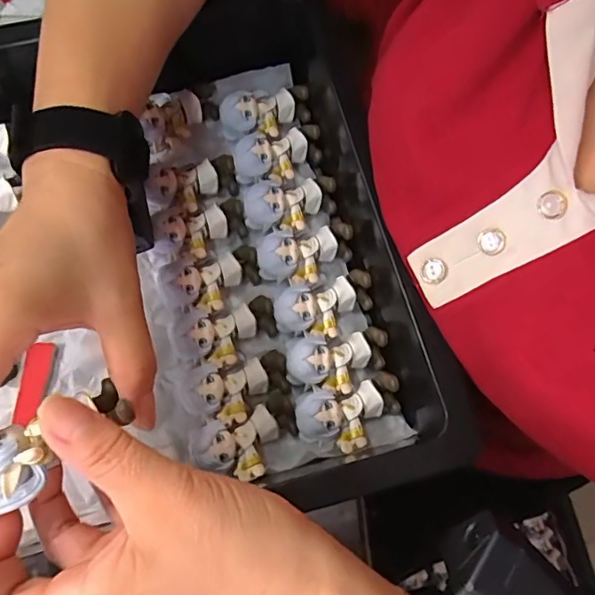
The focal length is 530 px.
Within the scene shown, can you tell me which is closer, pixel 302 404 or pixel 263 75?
pixel 302 404

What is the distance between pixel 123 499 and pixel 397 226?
7.23 inches

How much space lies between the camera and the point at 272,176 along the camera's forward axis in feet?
1.147

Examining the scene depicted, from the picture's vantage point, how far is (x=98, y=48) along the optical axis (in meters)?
0.257

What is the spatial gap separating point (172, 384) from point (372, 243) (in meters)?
0.156

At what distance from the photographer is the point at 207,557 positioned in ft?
0.566

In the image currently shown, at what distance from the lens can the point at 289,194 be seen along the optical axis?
33.9 centimetres

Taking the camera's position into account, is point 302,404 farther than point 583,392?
Yes

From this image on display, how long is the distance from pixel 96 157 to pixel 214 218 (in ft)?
0.334

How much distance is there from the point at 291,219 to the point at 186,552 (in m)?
0.218

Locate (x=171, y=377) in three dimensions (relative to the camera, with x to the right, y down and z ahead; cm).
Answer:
(-7.7, 4.9, 32.5)

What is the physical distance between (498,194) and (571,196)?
3.4 cm

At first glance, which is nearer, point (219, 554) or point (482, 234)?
point (219, 554)

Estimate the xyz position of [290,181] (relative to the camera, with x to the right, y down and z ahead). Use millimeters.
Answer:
(-4, -77, 354)

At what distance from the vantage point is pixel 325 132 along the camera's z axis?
36.1 cm

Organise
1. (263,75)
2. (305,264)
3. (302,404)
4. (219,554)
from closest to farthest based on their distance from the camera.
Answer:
(219,554) < (302,404) < (305,264) < (263,75)

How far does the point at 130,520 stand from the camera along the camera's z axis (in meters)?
0.179

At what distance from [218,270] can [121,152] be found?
0.320ft

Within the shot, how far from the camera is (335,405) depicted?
298 mm

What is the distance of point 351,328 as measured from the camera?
339 millimetres

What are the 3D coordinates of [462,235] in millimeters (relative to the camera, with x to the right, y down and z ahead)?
(81, -30, 261)

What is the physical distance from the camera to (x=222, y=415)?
30.5 cm

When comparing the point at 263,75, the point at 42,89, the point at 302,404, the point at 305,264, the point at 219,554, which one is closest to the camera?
the point at 219,554
